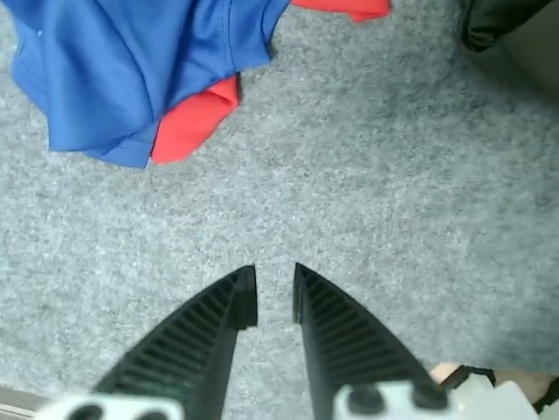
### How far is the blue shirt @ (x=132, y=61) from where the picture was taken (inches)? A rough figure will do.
7 in.

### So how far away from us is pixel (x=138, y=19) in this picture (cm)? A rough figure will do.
Looks like 18 cm.

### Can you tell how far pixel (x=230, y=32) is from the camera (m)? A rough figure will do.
About 0.20 m from the camera.

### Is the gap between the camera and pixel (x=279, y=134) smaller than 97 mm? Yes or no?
no

